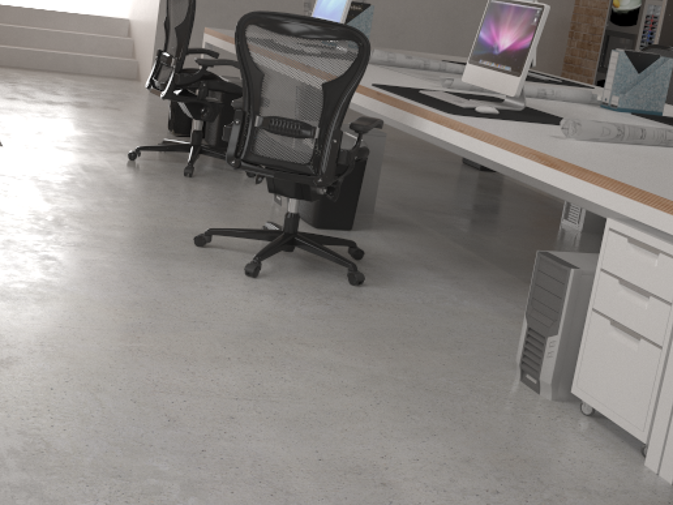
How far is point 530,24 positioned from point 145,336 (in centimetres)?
229

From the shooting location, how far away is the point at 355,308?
458 cm

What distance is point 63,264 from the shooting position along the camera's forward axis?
14.9 feet

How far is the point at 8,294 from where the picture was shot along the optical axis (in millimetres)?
4059

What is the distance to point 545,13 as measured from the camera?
499cm

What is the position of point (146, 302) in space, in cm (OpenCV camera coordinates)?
(-70, 18, 423)

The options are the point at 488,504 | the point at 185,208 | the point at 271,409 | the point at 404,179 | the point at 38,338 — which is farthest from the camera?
the point at 404,179

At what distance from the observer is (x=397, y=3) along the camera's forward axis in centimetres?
1100

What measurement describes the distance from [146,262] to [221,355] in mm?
1051

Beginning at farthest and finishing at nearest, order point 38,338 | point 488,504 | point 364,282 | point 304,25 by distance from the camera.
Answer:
1. point 364,282
2. point 304,25
3. point 38,338
4. point 488,504

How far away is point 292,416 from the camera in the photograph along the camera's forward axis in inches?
134

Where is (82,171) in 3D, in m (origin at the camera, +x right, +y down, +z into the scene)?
(-1.41, -0.45, 6.30)

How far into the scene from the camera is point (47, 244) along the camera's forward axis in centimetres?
476

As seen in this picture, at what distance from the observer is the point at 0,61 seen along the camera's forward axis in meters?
10.3

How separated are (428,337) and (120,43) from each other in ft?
24.1

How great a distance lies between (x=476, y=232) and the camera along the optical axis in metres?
6.34

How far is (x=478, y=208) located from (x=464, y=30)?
4736 mm

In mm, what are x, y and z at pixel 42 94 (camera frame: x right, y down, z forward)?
(-2310, -1239, 8887)

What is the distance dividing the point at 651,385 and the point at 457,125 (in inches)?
58.1

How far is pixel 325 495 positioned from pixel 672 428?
1082 mm

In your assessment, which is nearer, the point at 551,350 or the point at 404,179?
the point at 551,350

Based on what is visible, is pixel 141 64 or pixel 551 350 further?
pixel 141 64

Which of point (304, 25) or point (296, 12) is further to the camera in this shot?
point (296, 12)
